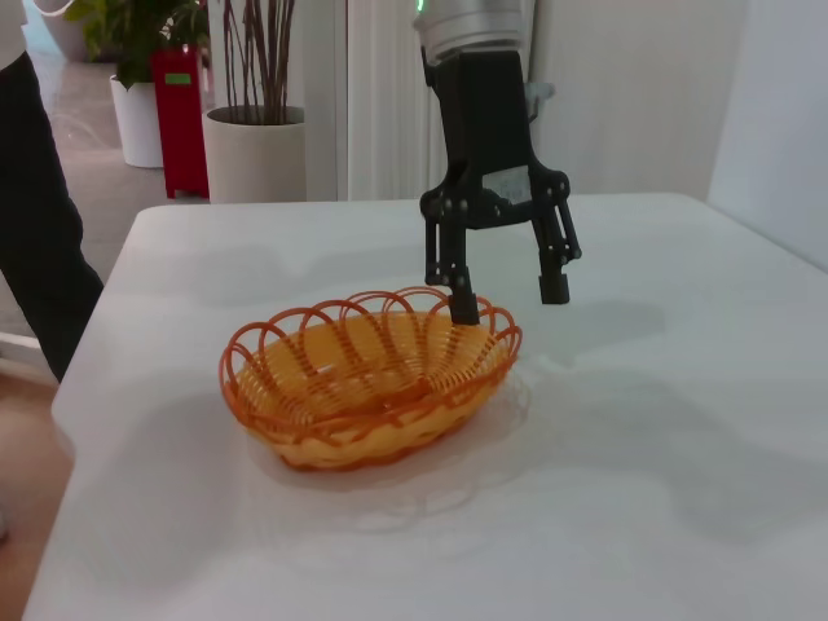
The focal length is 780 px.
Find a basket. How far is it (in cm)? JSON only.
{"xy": [355, 388], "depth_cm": 46.9}
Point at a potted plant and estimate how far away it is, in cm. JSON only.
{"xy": [254, 136], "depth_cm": 231.8}
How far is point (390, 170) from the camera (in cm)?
189.9
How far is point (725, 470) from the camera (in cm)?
41.1
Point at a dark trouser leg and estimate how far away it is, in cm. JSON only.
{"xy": [56, 290], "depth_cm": 135.4}
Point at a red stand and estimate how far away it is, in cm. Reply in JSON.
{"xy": [176, 67], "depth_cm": 296.4}
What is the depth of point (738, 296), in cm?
62.4
